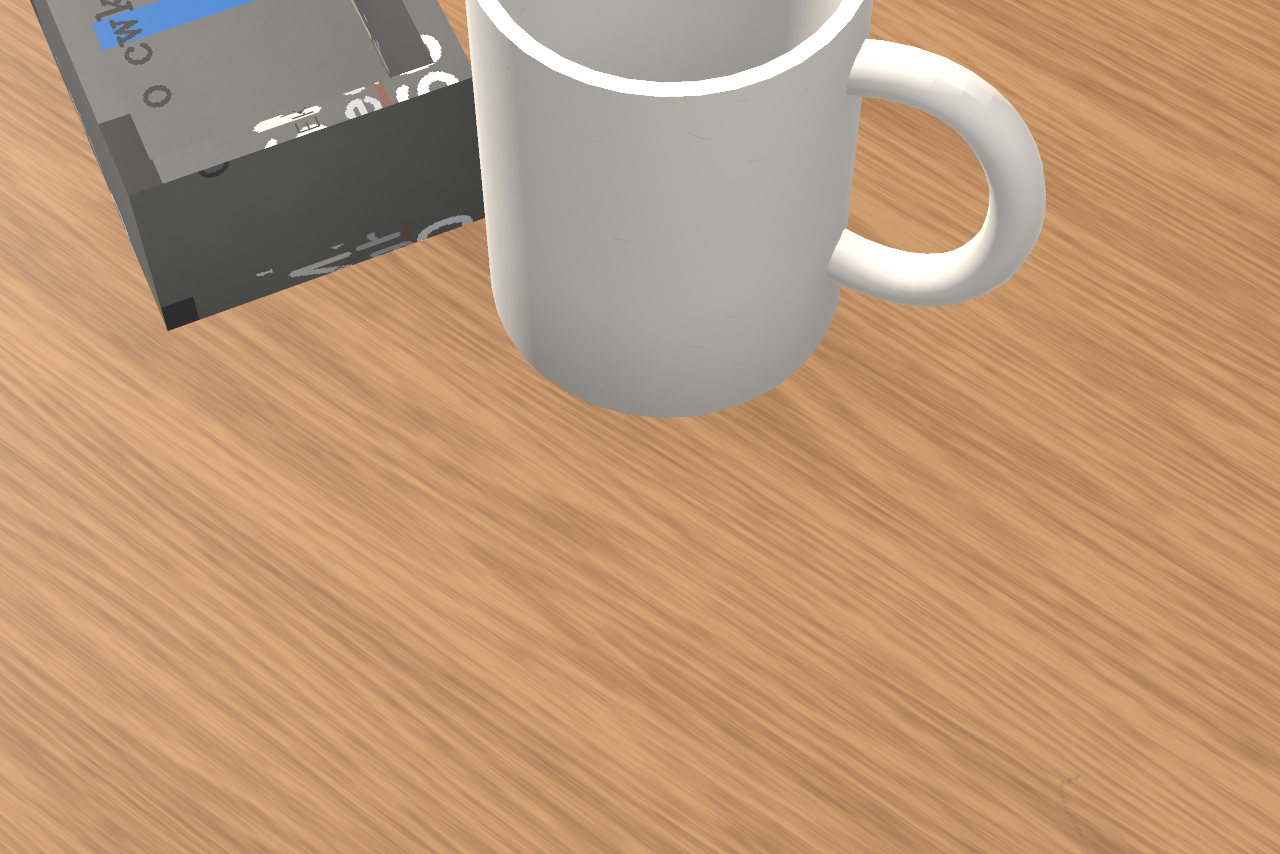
Q1. If you measured straight from the mug @ <709, 188> to point <789, 19> with a ruler, what would you get, in millimetres? Answer in a sentence.
A1. A string stretched from the mug @ <709, 188> to point <789, 19> would measure 64mm.

Q2. What's the length of the vector from point <242, 207> to point <499, 292>, in millimetres? Answer in a sentence.
A2. Point <242, 207> and point <499, 292> sit about 52mm from each other.

Q3. Tell me how far into the scene the mug @ <709, 188> sits, measured from the camera. Use millimetres. Answer in a sentence.
A3. Judging by eye, the mug @ <709, 188> is 435mm from the camera.

Q4. Is point <1057, 589> less than 700mm out from the lens?
A4. yes

